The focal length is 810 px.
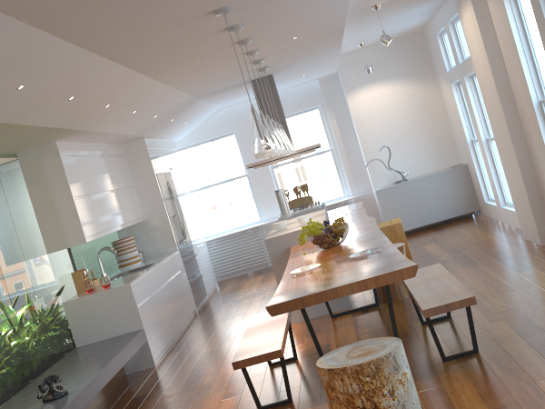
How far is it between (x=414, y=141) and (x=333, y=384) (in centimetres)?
797

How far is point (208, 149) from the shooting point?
41.1 ft

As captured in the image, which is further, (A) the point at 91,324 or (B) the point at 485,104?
(B) the point at 485,104

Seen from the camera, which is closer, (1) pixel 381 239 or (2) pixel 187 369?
(1) pixel 381 239

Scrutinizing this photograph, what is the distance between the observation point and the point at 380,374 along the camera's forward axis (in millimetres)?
4015

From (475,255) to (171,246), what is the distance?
12.1 ft

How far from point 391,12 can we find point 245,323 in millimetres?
3714

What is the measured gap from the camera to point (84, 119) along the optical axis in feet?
22.6

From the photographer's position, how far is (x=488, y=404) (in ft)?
13.5

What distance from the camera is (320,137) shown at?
12.4 meters

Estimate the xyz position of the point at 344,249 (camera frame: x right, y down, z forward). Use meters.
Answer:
(0.54, 0.34, 6.12)

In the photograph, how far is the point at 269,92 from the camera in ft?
31.6

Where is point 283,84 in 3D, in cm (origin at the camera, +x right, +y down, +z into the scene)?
(16, -169, 1138)

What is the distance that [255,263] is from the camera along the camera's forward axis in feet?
40.9

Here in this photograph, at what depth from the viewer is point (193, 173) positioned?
12.6 metres

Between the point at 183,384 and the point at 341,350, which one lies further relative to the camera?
the point at 183,384

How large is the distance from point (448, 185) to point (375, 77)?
187 cm

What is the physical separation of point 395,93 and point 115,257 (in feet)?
15.9

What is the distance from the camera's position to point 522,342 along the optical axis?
16.3 ft

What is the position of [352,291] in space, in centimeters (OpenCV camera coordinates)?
(45, 49, 456)

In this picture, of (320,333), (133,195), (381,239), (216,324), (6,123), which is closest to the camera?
(6,123)

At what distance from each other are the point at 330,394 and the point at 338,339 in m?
2.29

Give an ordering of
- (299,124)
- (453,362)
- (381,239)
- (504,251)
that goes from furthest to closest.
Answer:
1. (299,124)
2. (504,251)
3. (381,239)
4. (453,362)
